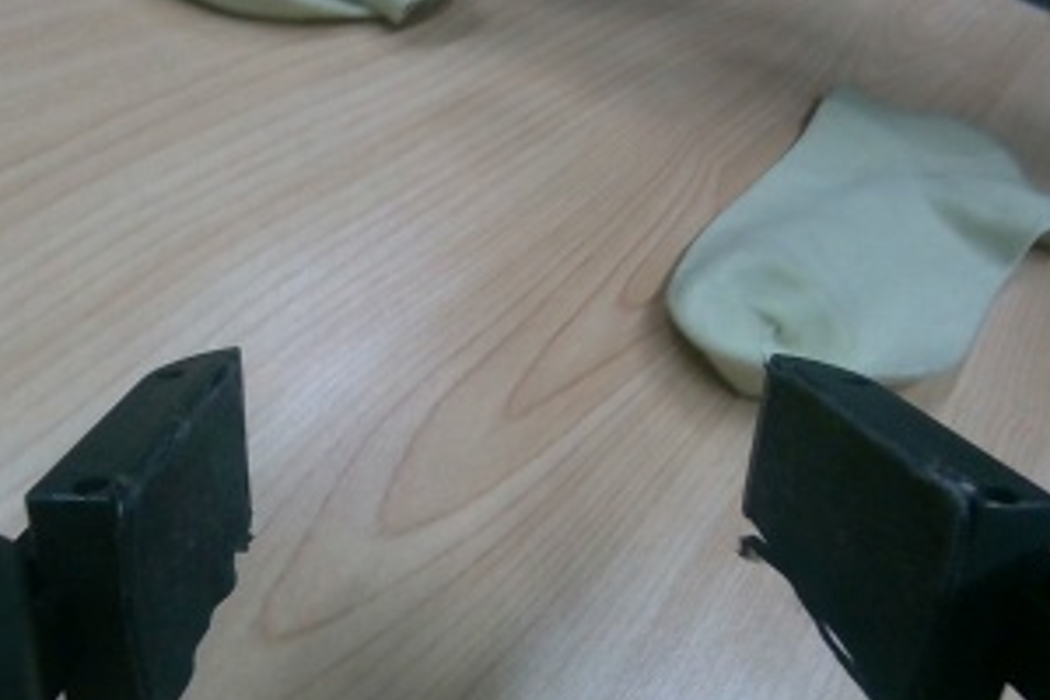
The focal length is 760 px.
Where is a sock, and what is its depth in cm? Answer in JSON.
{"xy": [845, 271], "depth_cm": 21.1}
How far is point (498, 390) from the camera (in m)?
0.17
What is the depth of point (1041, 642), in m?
0.07
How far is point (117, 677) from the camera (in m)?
0.07
